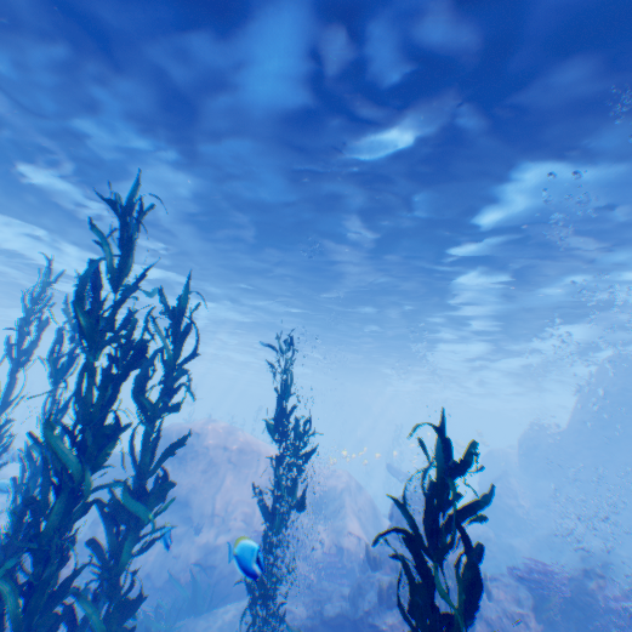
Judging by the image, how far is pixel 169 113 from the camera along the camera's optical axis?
9.43 m

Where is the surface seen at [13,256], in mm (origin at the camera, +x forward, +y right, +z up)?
(21660, -16698, 3318)

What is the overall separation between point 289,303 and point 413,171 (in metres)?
13.8

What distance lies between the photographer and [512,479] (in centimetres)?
2293

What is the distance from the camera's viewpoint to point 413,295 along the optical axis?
18.8m

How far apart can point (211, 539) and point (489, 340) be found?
19077 mm

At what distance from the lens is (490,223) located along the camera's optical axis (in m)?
12.0

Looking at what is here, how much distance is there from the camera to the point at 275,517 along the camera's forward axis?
613 centimetres

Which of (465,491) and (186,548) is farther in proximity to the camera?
(465,491)

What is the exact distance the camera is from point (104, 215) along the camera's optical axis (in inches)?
599

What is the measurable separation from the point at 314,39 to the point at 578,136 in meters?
5.98

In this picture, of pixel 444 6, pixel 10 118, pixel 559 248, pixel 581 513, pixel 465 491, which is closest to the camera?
pixel 444 6

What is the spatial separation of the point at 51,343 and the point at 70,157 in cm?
5785

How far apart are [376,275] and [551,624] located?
12445mm

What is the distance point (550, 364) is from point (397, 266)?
63.7 ft

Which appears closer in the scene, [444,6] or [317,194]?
[444,6]

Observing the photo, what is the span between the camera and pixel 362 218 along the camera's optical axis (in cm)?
1280

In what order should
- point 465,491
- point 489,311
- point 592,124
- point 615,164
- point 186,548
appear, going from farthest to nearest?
point 465,491, point 489,311, point 186,548, point 615,164, point 592,124

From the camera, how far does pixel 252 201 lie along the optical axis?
12752 mm

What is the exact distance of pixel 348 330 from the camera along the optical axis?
27.0 metres

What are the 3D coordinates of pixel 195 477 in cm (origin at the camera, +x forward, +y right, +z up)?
(1631, -497, -669)

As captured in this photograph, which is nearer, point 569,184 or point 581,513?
point 569,184

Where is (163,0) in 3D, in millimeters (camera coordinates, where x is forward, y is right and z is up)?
(6809, -2691, 5581)
